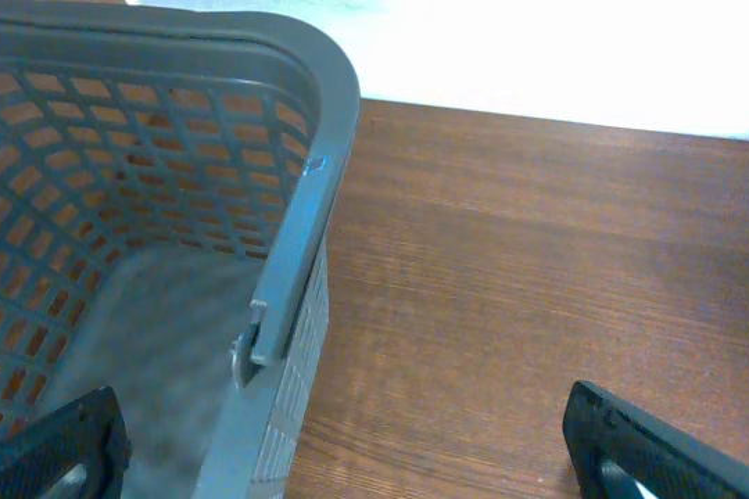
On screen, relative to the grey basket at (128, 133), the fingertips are lower.
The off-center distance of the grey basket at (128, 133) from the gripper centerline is 164 mm left.
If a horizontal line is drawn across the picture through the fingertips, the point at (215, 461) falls below it.
